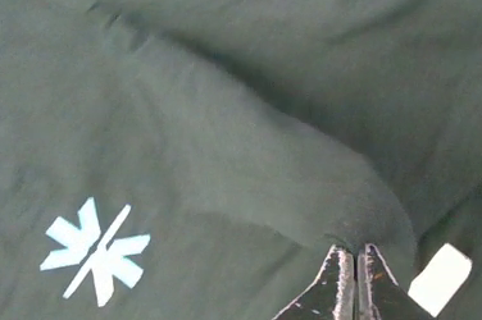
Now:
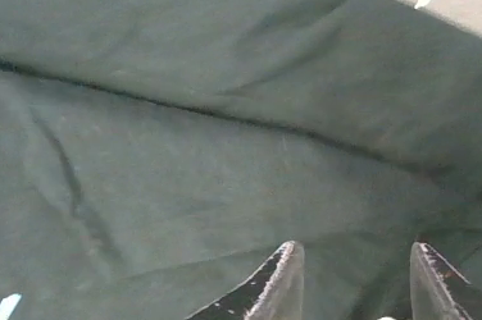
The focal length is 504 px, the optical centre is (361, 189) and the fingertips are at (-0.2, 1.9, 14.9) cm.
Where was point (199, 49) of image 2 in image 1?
[306, 3]
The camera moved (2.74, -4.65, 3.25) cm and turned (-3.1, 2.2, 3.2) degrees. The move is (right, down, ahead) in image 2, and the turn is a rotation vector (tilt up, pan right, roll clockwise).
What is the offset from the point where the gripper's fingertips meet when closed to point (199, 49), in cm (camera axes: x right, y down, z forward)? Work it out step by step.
In image 1: (306, 3)
Lens distortion: small
Corrected for the turn = (306, 3) rotated by (3.1, -2.2, -3.2) degrees = (274, -26)
Parallax in x = 274 - 199 = 75 px
Pixels from centre = 274 - 361 = -87 px
Depth = (focal length * move right - pixels from centre * move ahead) / parallax = (504 * 2.74 - (-87) * 3.25) / 75 = (1380.96 - (-282.75)) / 75 = 1663.71 / 75 = 22.2 cm
Right of the camera = (x - centre x) * depth / focal length = (199 - 361) * 22.2 / 504 = -7.1 cm
Down from the camera = (y - centre y) * depth / focal length = (49 - 189) * 22.2 / 504 = -6.2 cm
From the fingertips = (right, down, depth) - fingertips = (-7.1, -6.2, 22.2) - (-0.2, 1.9, 14.9) = (-6.9, -8.1, 7.3) cm
Would closing now pinch that exact spot? no
